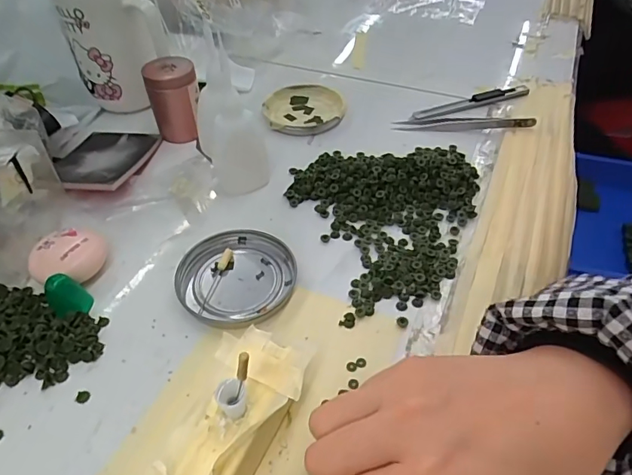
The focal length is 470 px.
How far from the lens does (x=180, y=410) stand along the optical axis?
0.850 feet

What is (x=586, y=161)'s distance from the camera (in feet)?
3.37

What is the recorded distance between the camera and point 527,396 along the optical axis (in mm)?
191

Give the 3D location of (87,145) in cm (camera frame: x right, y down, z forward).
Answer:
(-20.8, -8.4, 42.7)

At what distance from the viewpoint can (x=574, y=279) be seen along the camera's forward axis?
0.886ft

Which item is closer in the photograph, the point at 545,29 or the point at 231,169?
the point at 231,169

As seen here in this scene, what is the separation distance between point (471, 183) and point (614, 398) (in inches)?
8.57

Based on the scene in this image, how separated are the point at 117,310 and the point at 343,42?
1.535ft

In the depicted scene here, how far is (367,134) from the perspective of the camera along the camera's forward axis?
459 millimetres

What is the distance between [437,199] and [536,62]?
285 millimetres

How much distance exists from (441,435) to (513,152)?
304 mm

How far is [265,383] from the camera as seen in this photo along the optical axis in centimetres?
23.4

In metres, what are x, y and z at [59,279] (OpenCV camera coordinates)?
(-0.160, 0.026, 0.292)

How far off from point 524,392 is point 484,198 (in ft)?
0.67

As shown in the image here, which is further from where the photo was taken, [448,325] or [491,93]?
[491,93]

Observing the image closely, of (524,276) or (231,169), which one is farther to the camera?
(231,169)

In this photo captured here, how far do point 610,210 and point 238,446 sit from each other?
1057 millimetres

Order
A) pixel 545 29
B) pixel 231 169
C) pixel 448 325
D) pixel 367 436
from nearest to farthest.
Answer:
pixel 367 436, pixel 448 325, pixel 231 169, pixel 545 29

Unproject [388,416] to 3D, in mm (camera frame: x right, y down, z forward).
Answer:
(29, 72, 189)

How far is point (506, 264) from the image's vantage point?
0.32 meters

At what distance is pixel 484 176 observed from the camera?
1.296 feet

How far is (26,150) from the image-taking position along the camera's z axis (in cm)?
33.1

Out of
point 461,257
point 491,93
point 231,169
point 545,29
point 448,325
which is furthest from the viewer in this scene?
point 545,29
